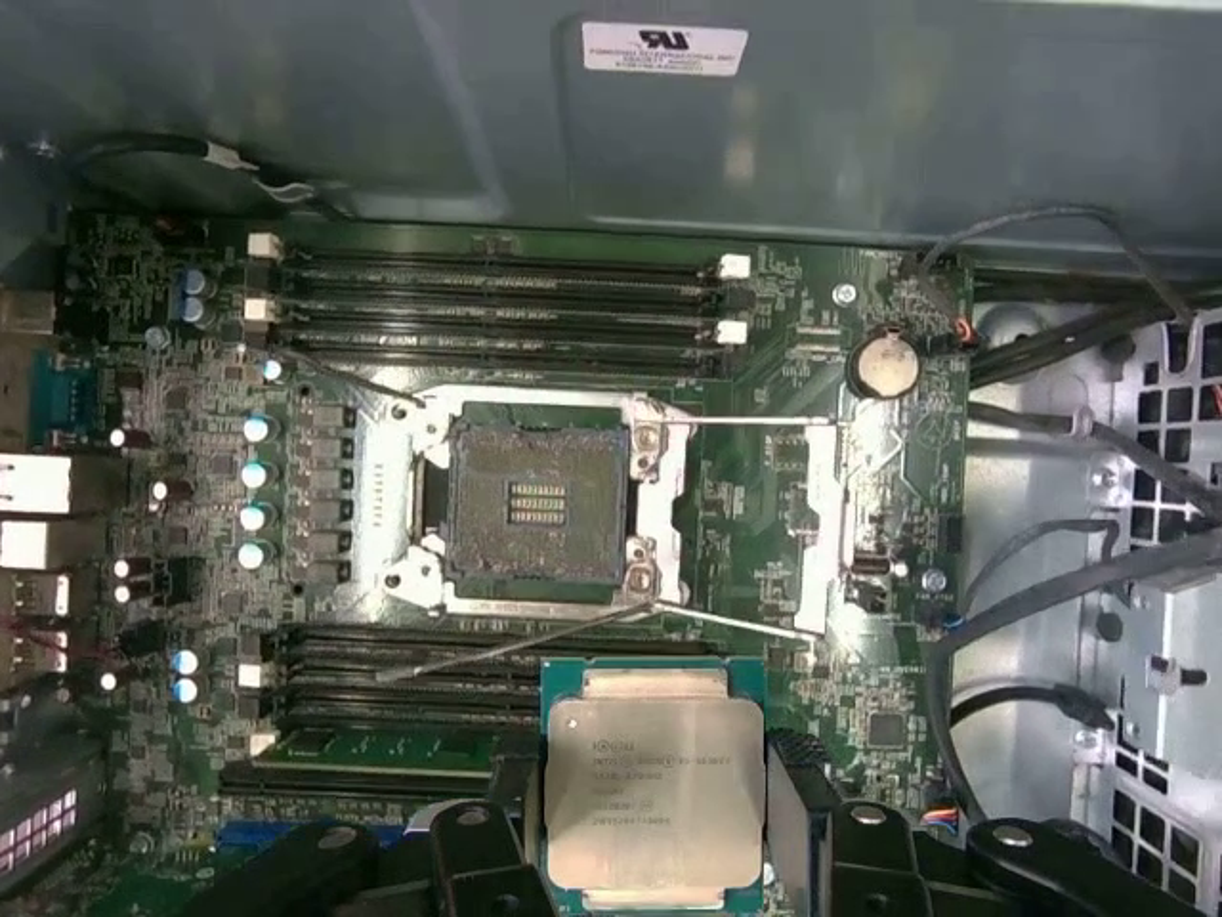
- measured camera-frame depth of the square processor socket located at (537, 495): 25 cm
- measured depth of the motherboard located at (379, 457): 25 cm
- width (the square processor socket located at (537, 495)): 6 cm
